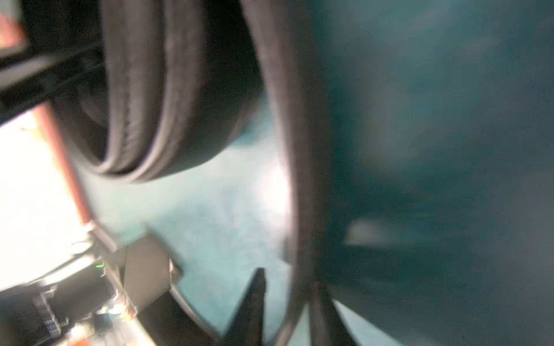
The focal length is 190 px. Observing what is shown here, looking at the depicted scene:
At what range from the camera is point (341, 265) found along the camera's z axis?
88 mm

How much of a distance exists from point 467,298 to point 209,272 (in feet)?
0.523

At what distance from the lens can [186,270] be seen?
0.614 feet

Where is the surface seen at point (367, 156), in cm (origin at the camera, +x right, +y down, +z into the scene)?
(3.1, -0.4, 6.9)

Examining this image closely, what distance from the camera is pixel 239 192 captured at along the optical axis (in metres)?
0.111

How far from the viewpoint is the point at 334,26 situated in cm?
6.3

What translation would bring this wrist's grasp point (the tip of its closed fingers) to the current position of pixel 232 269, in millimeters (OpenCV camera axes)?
(-35, 16, 44)

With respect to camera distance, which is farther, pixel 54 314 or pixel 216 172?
pixel 54 314

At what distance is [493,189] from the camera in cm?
5.3

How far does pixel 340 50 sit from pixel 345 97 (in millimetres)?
14

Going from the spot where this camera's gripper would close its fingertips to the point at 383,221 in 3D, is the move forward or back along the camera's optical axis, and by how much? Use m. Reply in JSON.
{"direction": "back", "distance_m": 0.023}

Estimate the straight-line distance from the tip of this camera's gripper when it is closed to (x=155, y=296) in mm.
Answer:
178

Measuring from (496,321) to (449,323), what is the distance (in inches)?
0.51

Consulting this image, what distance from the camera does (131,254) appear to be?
0.644ft

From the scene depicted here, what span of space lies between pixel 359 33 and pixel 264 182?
0.067 meters

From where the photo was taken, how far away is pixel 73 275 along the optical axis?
271 mm

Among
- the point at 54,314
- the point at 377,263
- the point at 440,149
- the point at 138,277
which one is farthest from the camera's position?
the point at 54,314

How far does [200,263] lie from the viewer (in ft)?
0.543

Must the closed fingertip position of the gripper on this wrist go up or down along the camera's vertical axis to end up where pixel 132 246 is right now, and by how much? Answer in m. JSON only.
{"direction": "down", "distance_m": 0.024}

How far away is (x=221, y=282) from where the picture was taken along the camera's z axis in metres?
0.154

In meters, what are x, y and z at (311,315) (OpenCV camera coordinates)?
(0.013, 0.056, 0.080)

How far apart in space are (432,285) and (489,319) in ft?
0.054

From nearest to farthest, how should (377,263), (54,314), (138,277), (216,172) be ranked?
(377,263) → (216,172) → (138,277) → (54,314)

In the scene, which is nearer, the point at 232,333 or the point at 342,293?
the point at 232,333

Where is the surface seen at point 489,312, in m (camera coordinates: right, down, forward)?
(0.067, 0.043, 0.062)

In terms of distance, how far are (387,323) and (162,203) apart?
0.595 feet
